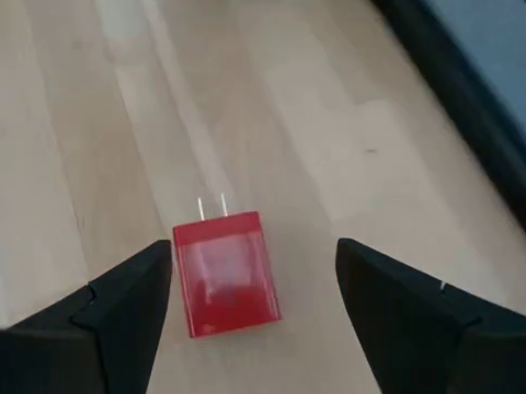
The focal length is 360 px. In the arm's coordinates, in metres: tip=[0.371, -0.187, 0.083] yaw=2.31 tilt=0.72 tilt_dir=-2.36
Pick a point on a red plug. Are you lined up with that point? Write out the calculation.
Red plug: at (225, 273)
Going straight down, the gripper lands at: (251, 282)
Offset right in the picture ~ -0.012 m
Offset up in the picture ~ 0.004 m
Picture right, in the arm's axes = (cos(yaw), sin(yaw)) = (cos(2.31), sin(2.31)) = (-0.674, 0.739)
Picture up, in the arm's axes = (-sin(yaw), cos(yaw)) = (-0.739, -0.674)
Move = offset right * picture right + offset up * picture up = -0.012 * (-0.674, 0.739) + 0.004 * (-0.739, -0.674) = (0.005, -0.012) m
Target = tip + move = (0.371, -0.187) + (0.005, -0.012) = (0.376, -0.199) m
Distance to move = sqrt(0.005**2 + (-0.012)**2) = 0.013 m
Lined up (within 0.02 m)? 0.013 < 0.02, so yes
